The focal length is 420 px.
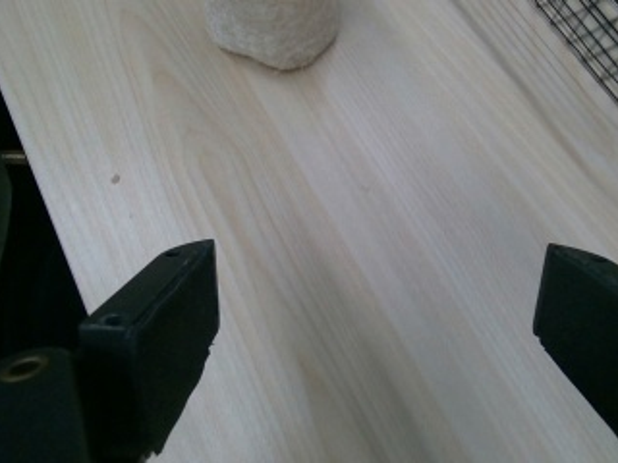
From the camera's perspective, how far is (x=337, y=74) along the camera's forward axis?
0.20m

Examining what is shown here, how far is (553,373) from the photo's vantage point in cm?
16.4

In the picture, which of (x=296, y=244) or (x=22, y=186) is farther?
(x=22, y=186)

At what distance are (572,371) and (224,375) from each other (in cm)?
12.6

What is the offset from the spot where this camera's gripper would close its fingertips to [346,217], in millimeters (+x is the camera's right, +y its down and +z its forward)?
(1, -13, 73)

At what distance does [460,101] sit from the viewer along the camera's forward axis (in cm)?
19.8

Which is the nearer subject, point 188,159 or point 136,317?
point 136,317

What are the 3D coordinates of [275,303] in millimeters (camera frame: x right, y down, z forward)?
(-14, 30, 176)

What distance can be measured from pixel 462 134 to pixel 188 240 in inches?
5.29

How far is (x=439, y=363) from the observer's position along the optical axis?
16.7cm

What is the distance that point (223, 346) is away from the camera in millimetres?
172

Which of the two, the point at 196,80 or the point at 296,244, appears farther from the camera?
the point at 196,80

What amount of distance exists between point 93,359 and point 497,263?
0.16 metres

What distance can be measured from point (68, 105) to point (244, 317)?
0.13m

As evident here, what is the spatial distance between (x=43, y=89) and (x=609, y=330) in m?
0.24

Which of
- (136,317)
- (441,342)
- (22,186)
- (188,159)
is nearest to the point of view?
(136,317)

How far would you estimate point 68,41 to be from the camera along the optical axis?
21.6 centimetres

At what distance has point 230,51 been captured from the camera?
0.678 feet

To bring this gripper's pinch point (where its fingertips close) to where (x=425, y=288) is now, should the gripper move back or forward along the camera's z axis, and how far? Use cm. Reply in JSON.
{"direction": "forward", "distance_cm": 6.3}

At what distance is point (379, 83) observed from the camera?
0.20 metres

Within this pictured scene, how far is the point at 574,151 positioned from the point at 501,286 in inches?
3.00

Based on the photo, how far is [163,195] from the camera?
19.1 cm

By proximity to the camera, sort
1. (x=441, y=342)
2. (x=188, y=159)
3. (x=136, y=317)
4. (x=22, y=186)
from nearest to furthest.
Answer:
1. (x=136, y=317)
2. (x=441, y=342)
3. (x=188, y=159)
4. (x=22, y=186)

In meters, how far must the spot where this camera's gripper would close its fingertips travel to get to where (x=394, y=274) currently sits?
0.07

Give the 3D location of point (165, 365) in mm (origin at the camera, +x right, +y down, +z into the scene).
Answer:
(-25, 23, 74)

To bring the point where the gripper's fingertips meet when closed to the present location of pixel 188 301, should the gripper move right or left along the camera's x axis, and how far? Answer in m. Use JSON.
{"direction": "left", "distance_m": 0.039}

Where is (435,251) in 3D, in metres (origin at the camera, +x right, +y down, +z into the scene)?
(0.055, 0.009, 0.179)
